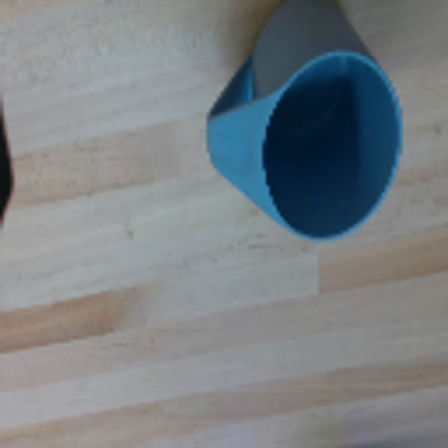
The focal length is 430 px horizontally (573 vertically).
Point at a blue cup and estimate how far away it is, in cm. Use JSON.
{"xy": [309, 127], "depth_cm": 33.2}
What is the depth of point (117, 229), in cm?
36.6
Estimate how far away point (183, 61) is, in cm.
31.3
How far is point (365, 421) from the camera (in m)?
0.461
